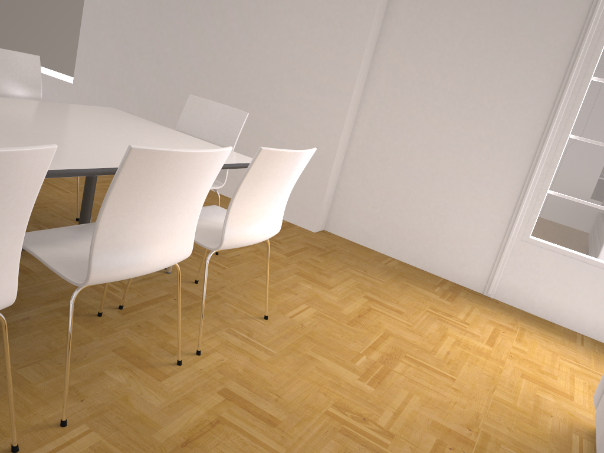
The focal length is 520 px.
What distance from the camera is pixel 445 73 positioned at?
398cm

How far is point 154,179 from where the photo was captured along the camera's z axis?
1570 millimetres

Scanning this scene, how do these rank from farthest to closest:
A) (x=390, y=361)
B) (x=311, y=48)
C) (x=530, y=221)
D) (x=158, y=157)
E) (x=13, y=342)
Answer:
(x=311, y=48), (x=530, y=221), (x=390, y=361), (x=13, y=342), (x=158, y=157)

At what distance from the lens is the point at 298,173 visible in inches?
94.9

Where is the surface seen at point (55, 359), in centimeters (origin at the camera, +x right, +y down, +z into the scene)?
(-92, 54, 196)

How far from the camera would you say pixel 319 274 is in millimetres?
3523

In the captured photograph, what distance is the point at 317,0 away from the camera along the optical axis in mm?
4211

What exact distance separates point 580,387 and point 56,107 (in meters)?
3.26

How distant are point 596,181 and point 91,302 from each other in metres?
3.31

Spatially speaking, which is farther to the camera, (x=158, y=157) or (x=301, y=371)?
(x=301, y=371)

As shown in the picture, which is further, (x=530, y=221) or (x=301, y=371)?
(x=530, y=221)

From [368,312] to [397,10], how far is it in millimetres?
2422

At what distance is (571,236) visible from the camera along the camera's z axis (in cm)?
373

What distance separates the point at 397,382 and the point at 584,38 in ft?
8.71

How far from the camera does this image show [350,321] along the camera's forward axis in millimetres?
2940

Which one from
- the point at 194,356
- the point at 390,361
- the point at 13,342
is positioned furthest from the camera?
the point at 390,361

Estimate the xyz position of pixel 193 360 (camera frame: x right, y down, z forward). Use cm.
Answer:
(-45, 60, 218)

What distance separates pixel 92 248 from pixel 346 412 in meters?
1.20

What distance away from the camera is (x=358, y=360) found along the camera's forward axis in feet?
8.33

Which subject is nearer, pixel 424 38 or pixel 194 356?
pixel 194 356

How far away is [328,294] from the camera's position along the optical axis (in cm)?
323

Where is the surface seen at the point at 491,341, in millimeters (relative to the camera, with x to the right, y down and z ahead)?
(1154, 765, 3183)

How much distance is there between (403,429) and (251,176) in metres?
1.18
